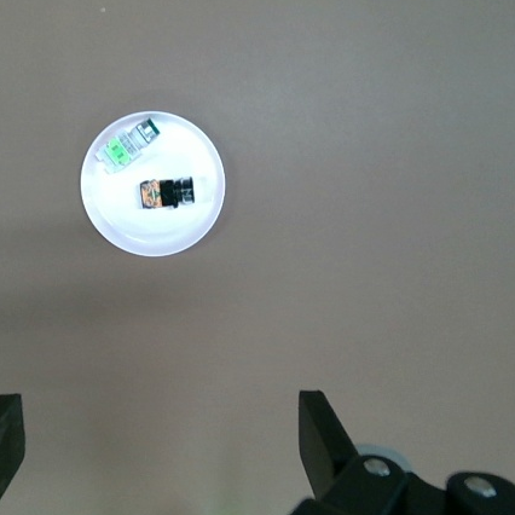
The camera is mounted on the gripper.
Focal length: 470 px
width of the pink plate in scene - 19 centimeters
